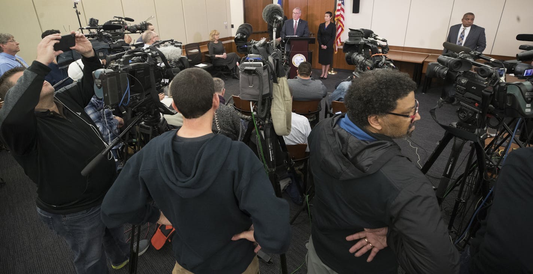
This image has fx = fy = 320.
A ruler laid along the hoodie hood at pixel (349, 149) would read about 0.3 meters.
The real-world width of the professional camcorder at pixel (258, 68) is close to 0.3 meters.
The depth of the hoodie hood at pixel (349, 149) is 1.1 meters.
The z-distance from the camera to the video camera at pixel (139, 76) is 1.7 meters.
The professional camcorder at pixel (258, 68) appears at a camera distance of 1.8 meters.
